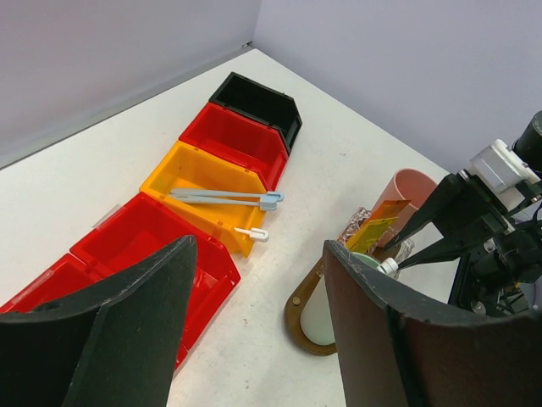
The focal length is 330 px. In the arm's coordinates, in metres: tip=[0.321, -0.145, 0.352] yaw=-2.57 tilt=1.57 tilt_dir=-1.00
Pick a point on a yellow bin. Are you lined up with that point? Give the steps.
Yellow bin: at (187, 167)
Where the gripper would land, going straight down: (192, 390)
Error right in the image ~ -0.063 m
Error up in the image ~ 0.325 m
Image right, in the arm's axes = (cos(yaw), sin(yaw)) = (cos(-2.57), sin(-2.57)) = (-0.841, -0.541)
Image up, in the arm's axes = (-sin(yaw), cos(yaw)) = (0.541, -0.841)
Move = error right * image right + error up * image up = -0.063 * (-0.841, -0.541) + 0.325 * (0.541, -0.841) = (0.229, -0.239) m
Target = tip + move = (0.321, -0.145) + (0.229, -0.239) = (0.550, -0.384) m
Length of the move = sqrt(0.229**2 + (-0.239)**2) = 0.331 m
Lined up (within 0.02 m)? 0.331 >= 0.02, so no
